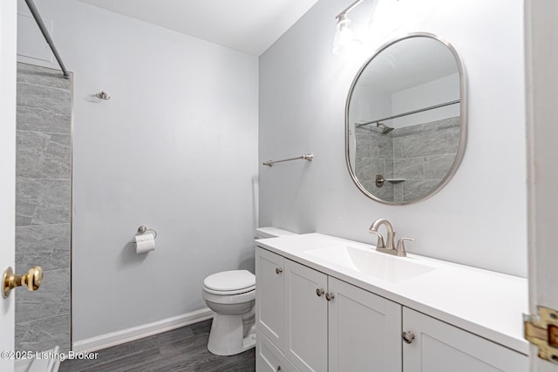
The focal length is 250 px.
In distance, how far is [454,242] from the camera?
1.08 m

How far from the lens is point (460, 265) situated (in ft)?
3.44

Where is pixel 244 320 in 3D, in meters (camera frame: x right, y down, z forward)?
(-0.27, 1.03, 1.94)

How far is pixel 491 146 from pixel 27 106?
2482 mm

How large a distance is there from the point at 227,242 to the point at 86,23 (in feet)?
6.61

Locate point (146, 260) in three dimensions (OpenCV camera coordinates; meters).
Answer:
(-1.07, 0.60, 2.03)

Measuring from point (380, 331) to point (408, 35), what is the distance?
1.33 metres

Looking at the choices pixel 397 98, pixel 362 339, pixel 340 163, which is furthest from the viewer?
pixel 340 163

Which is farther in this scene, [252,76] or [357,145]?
[252,76]

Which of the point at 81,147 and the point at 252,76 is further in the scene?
the point at 252,76

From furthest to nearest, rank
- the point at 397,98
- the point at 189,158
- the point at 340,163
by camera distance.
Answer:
the point at 189,158
the point at 340,163
the point at 397,98

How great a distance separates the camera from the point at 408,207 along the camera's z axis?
1.25 meters

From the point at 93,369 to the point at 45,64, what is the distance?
79.4 inches

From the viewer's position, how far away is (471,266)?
1.03 m

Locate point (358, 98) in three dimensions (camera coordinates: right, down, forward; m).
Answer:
(0.48, -0.52, 1.51)

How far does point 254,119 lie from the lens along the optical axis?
8.37 ft

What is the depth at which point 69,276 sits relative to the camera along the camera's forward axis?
1.74 meters

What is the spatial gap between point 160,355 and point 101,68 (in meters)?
2.12

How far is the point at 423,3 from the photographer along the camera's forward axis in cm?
118

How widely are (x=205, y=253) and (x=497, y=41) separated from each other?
2.31m

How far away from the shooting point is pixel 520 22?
90 centimetres

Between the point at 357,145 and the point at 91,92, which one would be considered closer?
the point at 357,145

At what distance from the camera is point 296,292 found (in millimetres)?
1189
